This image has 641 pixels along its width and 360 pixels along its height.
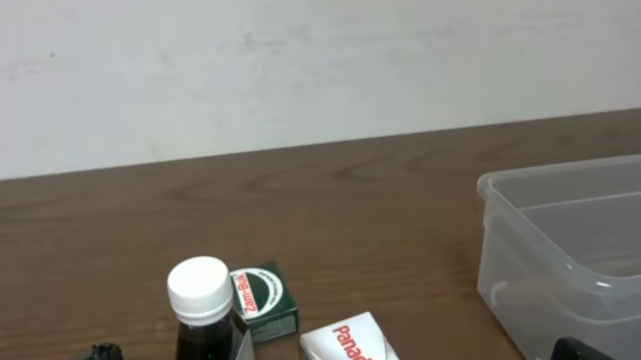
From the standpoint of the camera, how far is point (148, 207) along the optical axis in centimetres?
49.4

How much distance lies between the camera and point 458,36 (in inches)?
24.08

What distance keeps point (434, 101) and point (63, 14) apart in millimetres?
477

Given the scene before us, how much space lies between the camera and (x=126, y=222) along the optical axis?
1.527ft

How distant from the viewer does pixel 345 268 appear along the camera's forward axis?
386 mm

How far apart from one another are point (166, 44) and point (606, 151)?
583 mm

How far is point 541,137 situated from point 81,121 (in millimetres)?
619

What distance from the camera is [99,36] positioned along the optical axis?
522mm

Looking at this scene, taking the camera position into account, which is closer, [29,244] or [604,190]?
[604,190]

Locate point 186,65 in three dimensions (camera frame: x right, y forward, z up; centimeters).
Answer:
(-16.3, 55.5, 14.0)

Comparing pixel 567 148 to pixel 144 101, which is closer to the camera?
pixel 144 101

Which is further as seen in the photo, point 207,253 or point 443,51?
point 443,51

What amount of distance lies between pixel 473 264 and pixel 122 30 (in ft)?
1.51

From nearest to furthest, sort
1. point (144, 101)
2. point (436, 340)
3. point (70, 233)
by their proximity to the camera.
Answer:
point (436, 340)
point (70, 233)
point (144, 101)

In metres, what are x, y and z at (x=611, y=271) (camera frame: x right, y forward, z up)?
(0.243, 0.361, -0.077)

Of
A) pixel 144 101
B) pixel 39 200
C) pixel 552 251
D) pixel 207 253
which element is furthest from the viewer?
pixel 144 101

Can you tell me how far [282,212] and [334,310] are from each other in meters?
0.16

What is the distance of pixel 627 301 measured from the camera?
0.721 feet

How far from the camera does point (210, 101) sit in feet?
1.91

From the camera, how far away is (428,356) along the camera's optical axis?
0.30 metres

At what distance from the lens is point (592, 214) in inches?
12.69

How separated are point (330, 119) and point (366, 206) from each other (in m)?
0.18

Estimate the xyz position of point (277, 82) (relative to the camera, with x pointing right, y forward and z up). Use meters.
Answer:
(-0.056, 0.588, 0.125)
